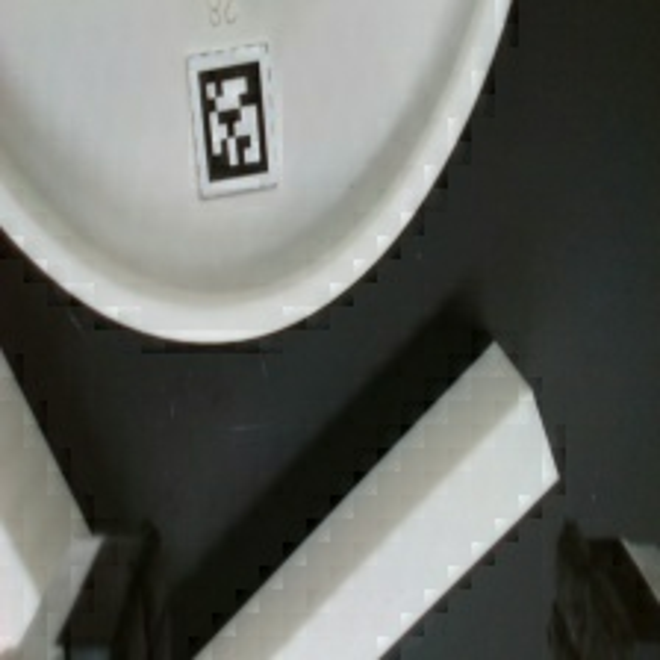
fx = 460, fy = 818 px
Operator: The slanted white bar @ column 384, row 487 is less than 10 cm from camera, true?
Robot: no
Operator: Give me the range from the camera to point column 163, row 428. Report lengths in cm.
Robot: 17.6 cm
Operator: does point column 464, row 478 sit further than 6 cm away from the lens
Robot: yes
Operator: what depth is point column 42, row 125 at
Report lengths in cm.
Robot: 15.2 cm
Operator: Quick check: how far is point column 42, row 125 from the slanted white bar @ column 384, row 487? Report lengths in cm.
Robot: 13.4 cm
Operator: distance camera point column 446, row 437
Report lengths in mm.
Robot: 162 mm
